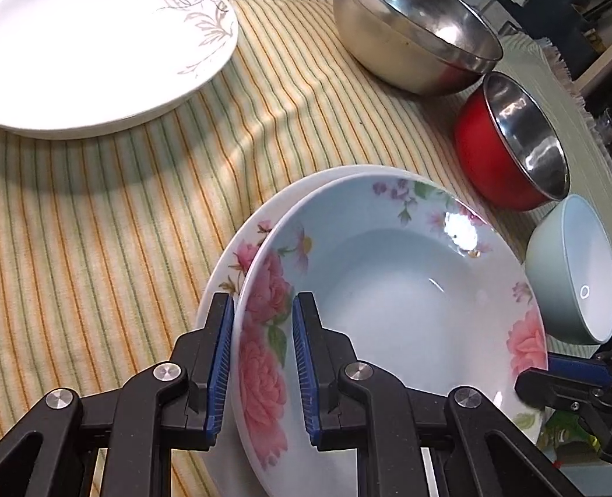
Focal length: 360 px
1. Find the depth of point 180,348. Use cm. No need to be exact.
9 centimetres
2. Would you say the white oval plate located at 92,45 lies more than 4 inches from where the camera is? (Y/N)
Y
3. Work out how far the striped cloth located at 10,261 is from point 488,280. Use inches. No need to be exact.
10 inches
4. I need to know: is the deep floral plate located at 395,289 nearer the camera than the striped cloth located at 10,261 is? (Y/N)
N
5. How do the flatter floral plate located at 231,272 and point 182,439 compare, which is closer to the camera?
point 182,439
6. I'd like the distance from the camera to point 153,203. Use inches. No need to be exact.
6 inches
